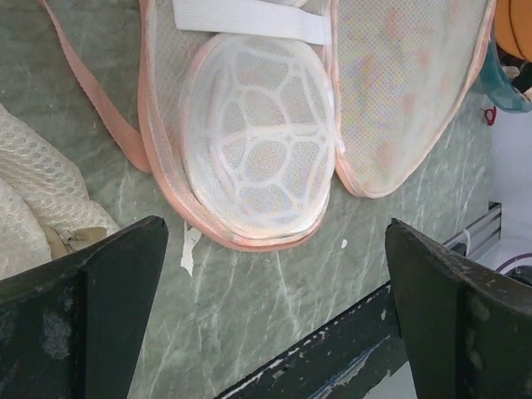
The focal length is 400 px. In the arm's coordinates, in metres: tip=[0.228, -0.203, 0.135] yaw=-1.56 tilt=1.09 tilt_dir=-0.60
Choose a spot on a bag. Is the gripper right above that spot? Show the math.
Bag: at (322, 86)
Going straight down, the gripper lands at: (122, 194)
Gap right in the image ≈ 0.149 m
Gap up in the image ≈ 0.076 m
Image right, in the arm's axes = (cos(yaw), sin(yaw)) = (cos(-1.56), sin(-1.56)) = (0.011, -1.000)
Image up, in the arm's axes = (-sin(yaw), cos(yaw)) = (1.000, 0.011)
Move = gap right × image right + gap up × image up = 0.149 × (0.011, -1.000) + 0.076 × (1.000, 0.011) = (0.078, -0.148) m
Target = tip + move = (0.228, -0.203) + (0.078, -0.148) = (0.306, -0.351) m
Distance to move = √(0.078² + (-0.148)²) = 0.167 m
Lined up (within 0.02 m)? 0.167 ≥ 0.02, so no
